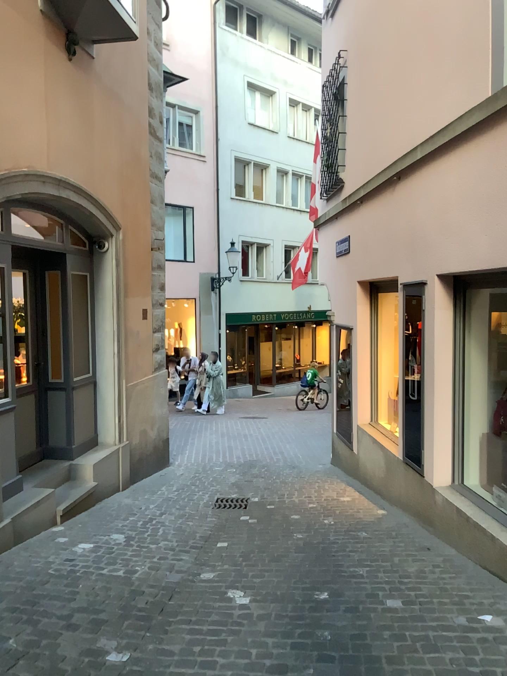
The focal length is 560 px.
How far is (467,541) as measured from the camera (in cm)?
399

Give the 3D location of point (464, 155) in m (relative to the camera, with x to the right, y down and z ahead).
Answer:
(1.51, -1.24, 3.97)

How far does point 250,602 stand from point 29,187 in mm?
3381

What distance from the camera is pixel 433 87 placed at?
4469 millimetres

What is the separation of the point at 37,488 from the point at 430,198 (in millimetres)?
4104

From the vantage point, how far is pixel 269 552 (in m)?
4.20

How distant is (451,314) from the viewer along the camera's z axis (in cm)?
462

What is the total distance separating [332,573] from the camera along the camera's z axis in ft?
12.3

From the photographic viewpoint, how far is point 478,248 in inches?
149

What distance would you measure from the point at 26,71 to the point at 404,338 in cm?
381

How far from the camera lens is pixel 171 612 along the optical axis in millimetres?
3174

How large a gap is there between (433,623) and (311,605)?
0.68 m

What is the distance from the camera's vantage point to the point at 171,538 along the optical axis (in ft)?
14.8

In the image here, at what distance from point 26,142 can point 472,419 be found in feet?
13.7

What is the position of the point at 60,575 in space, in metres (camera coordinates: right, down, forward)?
(-1.26, 1.61, 3.67)

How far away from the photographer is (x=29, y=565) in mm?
3830

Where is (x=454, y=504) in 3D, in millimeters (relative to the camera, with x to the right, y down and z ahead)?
(1519, 1308, 4219)
